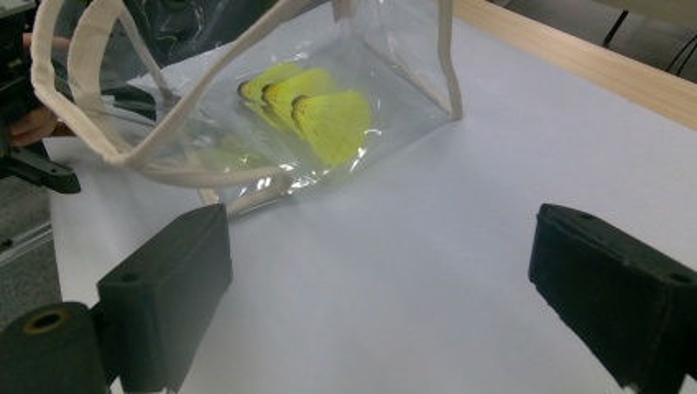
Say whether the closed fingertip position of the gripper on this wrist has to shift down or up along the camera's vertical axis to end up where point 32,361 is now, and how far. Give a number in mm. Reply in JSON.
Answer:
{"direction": "down", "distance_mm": 16}

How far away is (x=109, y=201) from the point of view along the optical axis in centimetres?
32.1

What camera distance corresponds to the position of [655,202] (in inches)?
10.48

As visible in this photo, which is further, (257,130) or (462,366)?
(257,130)

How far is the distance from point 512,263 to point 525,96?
0.190 metres

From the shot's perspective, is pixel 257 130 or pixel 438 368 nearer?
pixel 438 368

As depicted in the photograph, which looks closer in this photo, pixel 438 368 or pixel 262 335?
pixel 438 368

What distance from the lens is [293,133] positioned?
350 mm

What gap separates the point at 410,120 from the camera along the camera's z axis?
1.140 ft

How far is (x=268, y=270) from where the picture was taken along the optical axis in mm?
263

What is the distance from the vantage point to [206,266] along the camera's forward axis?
0.258 ft

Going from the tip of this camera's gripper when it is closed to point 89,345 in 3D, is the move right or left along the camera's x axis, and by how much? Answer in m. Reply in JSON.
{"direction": "left", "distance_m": 0.047}

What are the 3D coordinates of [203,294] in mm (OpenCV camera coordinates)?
(-31, 21, 77)

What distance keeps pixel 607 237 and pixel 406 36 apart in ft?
1.368

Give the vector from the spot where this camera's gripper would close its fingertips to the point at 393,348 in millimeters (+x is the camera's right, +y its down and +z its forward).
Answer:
(19, 88, 109)

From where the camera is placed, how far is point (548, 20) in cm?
168.5

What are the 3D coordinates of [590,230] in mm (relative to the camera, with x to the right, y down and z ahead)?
(54, 8, 78)

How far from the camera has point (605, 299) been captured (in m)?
0.072

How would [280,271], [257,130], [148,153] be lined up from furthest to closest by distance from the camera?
[257,130]
[280,271]
[148,153]

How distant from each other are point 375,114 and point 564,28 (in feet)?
5.724

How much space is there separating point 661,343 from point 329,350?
0.189 m

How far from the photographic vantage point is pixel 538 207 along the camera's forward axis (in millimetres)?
274

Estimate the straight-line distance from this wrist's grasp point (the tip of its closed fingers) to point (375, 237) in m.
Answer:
0.162

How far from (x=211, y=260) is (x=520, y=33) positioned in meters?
0.507

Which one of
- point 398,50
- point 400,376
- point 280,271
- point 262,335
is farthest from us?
point 398,50

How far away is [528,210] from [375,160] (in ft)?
0.429

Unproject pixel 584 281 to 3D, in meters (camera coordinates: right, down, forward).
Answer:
(0.051, 0.019, 0.077)
